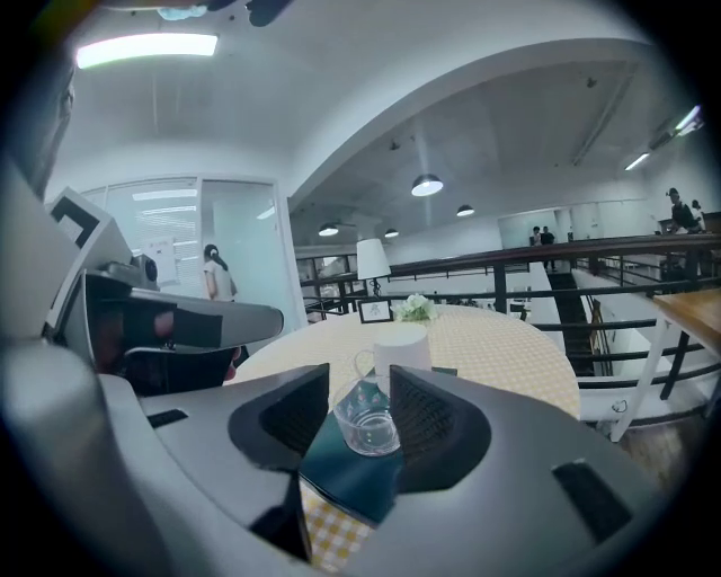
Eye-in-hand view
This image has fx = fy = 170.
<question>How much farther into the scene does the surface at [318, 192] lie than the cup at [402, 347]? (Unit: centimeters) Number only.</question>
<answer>357</answer>
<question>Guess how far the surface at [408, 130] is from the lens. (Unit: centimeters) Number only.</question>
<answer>209</answer>
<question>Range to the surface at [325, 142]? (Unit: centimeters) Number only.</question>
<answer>142</answer>
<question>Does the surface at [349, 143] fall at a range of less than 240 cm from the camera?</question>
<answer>yes</answer>
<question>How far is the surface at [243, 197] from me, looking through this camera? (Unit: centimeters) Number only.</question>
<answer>172</answer>
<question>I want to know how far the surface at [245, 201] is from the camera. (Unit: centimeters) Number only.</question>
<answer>173</answer>
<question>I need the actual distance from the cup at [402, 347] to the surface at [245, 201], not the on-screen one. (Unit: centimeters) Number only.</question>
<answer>240</answer>
